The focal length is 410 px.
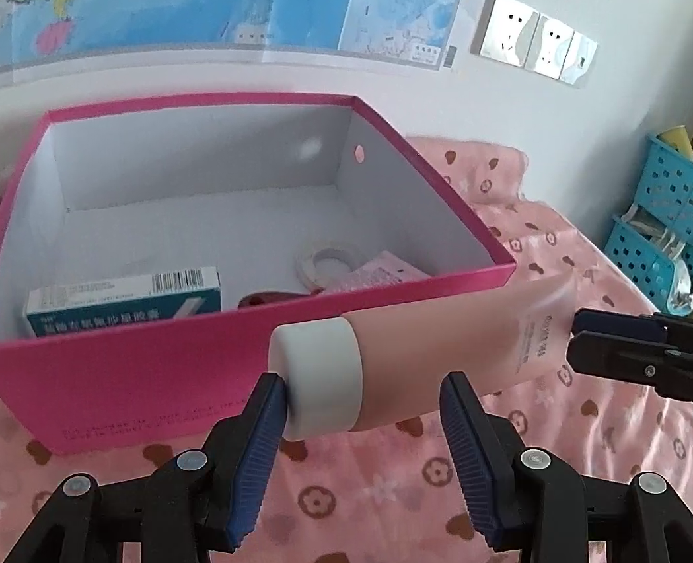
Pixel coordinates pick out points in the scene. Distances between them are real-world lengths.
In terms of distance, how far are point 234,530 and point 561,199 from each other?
0.79 metres

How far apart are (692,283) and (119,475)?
1.23 metres

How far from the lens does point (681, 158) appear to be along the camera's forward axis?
61.4 centimetres

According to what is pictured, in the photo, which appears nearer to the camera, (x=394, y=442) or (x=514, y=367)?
(x=514, y=367)

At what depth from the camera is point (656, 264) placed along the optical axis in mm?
720

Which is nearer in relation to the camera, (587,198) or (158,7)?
(158,7)

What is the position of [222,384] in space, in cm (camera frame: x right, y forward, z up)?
(-6.2, 19.1, -5.1)

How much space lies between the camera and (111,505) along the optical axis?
0.06 meters

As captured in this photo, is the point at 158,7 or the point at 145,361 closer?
the point at 145,361

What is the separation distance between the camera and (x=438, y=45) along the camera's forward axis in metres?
0.40

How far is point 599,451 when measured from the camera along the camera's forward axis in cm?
24.9

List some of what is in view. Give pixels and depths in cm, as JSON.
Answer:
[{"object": "white cap", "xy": [318, 375], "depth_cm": 11.6}, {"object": "pink tube", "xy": [430, 355], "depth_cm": 13.3}, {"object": "pink box", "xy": [245, 342], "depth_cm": 17.5}]

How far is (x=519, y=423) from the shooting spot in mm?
266

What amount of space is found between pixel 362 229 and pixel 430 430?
0.661ft

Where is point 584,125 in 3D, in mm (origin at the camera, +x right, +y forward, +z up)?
(410, 579, 270)

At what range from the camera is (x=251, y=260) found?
32.7 centimetres

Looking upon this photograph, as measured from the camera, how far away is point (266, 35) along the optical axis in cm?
32.2

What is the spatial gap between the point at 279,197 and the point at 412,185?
0.15 meters
